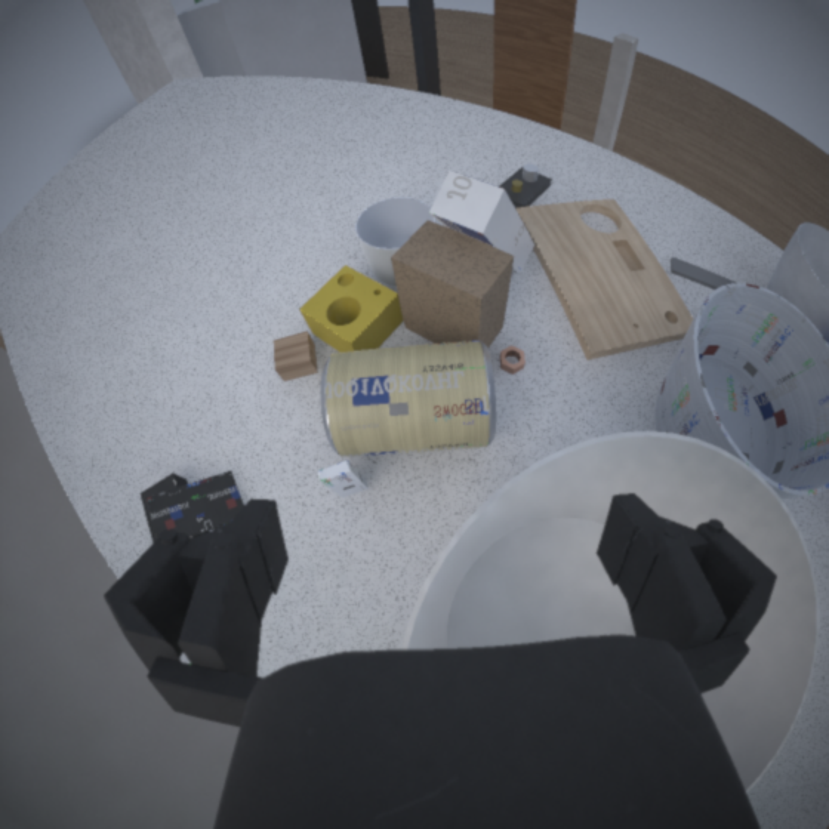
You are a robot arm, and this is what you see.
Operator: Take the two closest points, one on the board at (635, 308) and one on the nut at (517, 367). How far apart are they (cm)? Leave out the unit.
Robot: 5.4
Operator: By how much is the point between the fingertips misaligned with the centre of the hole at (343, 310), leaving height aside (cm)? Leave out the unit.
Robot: 20.3
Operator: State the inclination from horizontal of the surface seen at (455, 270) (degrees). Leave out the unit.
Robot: 0
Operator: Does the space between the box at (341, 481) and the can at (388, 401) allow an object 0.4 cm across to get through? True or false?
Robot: True
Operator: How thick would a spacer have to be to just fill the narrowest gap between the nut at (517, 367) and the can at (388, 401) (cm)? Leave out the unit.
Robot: 2.1
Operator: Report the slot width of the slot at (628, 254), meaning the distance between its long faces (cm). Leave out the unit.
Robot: 1.9
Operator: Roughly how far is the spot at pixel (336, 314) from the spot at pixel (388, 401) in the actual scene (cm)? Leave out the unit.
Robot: 12.8
